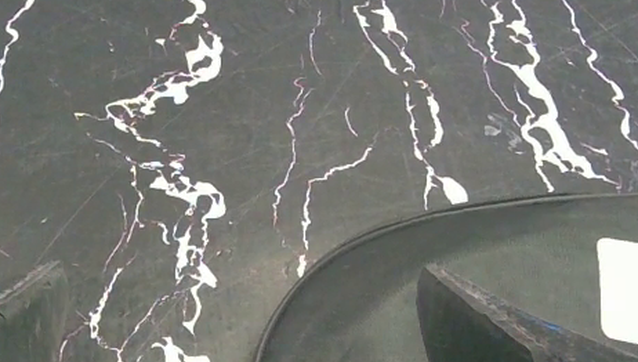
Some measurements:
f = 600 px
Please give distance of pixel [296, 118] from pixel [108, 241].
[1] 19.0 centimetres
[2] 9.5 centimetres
[2] 9.5 centimetres
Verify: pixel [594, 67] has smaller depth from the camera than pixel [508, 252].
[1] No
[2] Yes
[1] No
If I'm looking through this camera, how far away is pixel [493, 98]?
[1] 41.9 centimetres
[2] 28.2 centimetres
[2] 28.2 centimetres
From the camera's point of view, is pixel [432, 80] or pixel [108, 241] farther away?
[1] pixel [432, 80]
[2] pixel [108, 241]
[1] pixel [432, 80]
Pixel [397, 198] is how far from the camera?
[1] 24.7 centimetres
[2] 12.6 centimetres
[1] 24.7 centimetres
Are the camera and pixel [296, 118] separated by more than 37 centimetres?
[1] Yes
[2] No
[2] No
